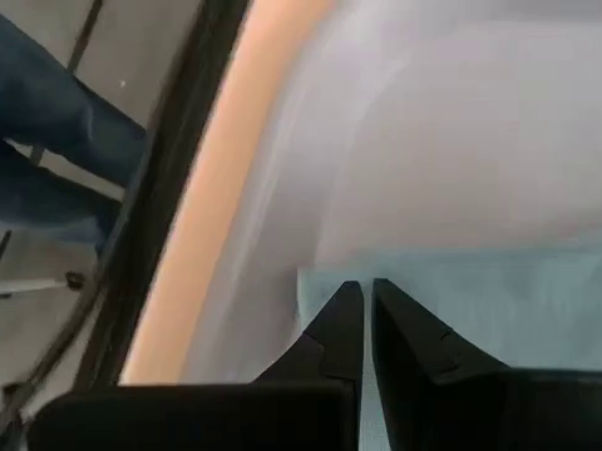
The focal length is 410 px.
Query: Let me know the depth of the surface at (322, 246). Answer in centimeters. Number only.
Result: 13.2
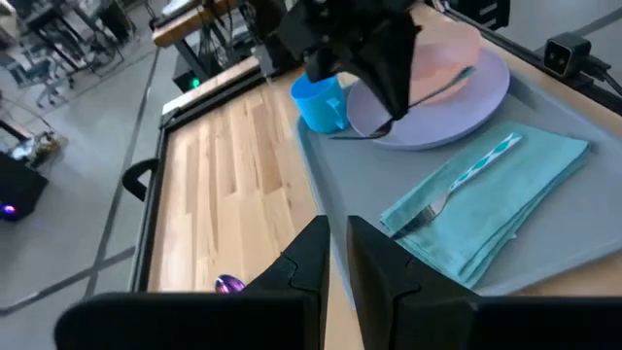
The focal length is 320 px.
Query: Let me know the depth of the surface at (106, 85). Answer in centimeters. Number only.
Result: 430.3
